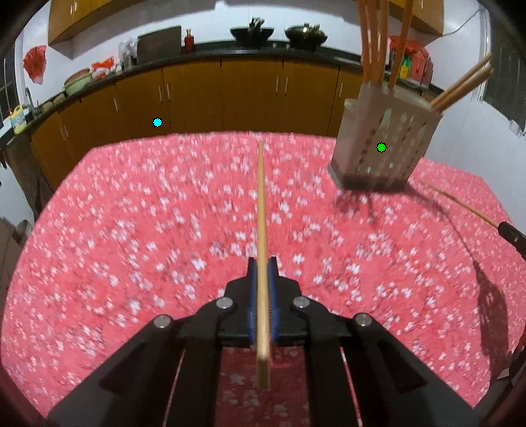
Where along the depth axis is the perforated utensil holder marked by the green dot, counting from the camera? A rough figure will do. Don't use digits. Eight inches.
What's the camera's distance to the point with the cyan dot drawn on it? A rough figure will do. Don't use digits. Forty-seven inches.
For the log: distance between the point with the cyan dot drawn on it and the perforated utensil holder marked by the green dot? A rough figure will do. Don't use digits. Fifty-seven inches.
